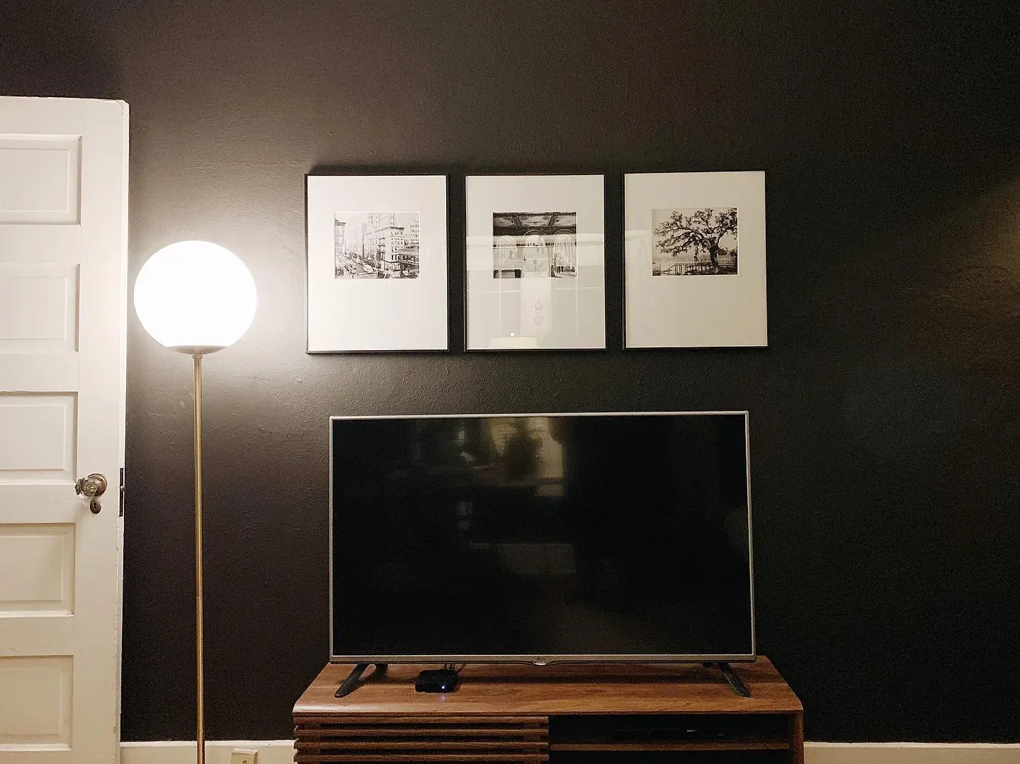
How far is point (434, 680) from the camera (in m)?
1.84
